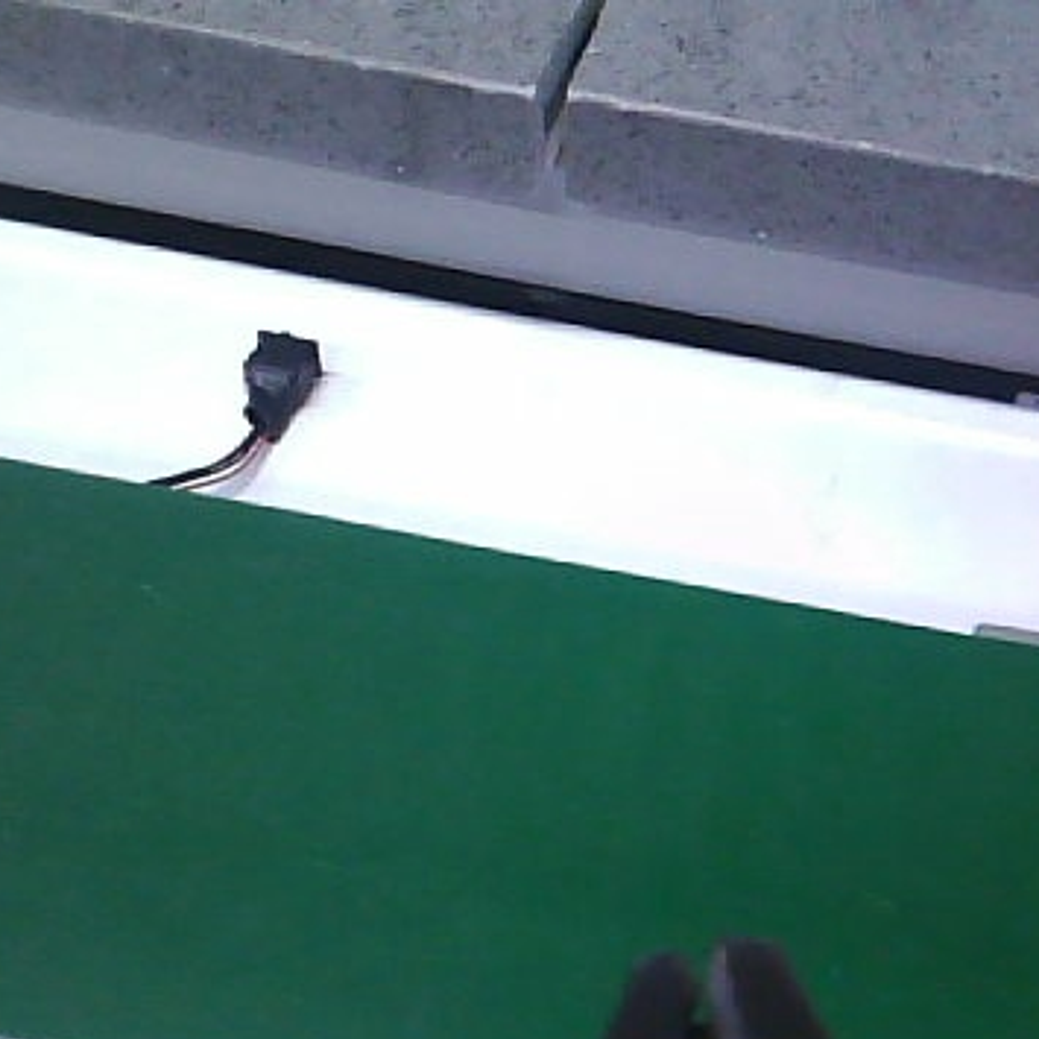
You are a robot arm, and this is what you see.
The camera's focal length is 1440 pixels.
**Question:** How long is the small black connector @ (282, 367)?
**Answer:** 1.4 inches

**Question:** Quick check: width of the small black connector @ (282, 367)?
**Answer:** 0.9 inches

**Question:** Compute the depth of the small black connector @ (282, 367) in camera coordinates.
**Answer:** 19.4 inches

